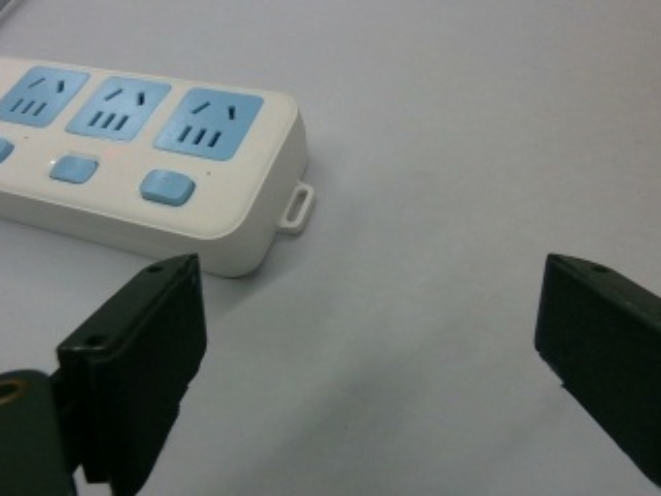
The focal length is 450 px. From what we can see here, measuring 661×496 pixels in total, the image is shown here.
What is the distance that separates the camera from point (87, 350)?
64 mm

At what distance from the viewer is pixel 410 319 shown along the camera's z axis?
0.509 feet

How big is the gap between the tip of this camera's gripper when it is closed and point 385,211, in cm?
7.1

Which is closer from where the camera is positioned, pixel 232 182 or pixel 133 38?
pixel 232 182

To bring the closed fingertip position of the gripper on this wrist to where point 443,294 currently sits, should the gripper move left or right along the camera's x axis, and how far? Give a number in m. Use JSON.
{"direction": "right", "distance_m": 0.029}

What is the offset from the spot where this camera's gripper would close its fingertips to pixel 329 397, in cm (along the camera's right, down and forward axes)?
(-1.2, 4.1, 3.1)

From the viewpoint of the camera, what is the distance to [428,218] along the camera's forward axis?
0.576ft

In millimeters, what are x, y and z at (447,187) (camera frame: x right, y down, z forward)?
(48, -25, 182)

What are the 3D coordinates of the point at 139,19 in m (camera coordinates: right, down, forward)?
(-0.117, -0.140, 0.276)

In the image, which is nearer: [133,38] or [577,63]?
[577,63]

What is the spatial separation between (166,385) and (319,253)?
0.326 feet

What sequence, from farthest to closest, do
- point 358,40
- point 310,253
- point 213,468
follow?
point 358,40, point 310,253, point 213,468

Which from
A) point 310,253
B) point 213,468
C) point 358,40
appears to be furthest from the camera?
point 358,40

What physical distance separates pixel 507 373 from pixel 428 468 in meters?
0.039

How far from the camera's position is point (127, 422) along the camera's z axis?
0.067m

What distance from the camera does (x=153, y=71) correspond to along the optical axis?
0.247m

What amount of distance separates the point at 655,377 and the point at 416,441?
82 millimetres

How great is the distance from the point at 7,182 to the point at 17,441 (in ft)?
0.508

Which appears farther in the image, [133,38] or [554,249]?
[133,38]

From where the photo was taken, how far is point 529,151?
0.187m

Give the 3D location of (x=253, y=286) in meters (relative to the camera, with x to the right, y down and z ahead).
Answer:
(-0.029, 0.014, 0.170)

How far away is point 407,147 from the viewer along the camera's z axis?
0.196 meters

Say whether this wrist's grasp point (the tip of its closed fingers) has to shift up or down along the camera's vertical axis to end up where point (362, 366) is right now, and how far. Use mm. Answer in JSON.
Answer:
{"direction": "down", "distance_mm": 32}

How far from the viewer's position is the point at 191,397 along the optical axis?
0.150m

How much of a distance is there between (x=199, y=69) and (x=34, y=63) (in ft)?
0.249

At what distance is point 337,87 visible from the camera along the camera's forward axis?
0.221 meters

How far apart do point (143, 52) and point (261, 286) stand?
174 mm
